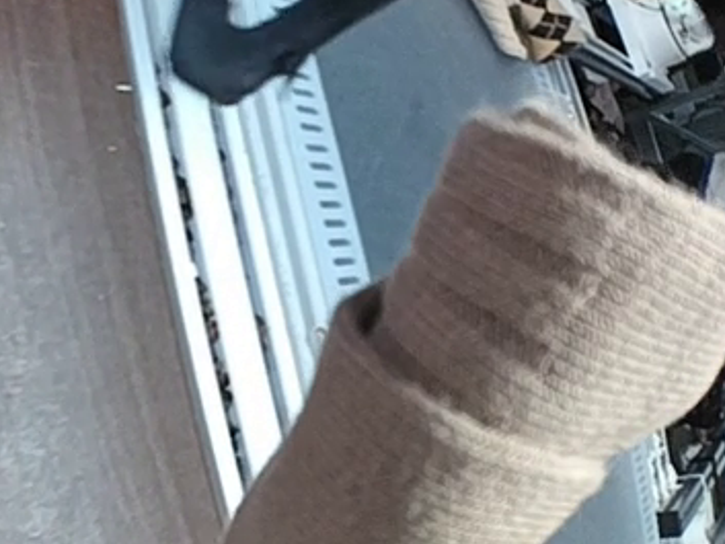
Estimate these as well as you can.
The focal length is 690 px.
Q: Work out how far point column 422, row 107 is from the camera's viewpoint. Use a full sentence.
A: Point column 422, row 107 lies at roughly 19.0 in from the camera.
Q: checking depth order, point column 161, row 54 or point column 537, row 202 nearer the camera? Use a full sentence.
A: Comparing point column 161, row 54 with point column 537, row 202, the nearer to the camera is point column 537, row 202.
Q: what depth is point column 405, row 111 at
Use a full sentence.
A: Point column 405, row 111 appears at a camera distance of 18.3 in.
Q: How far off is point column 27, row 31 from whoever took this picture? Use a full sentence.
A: The camera sees point column 27, row 31 at a depth of 10.5 in.
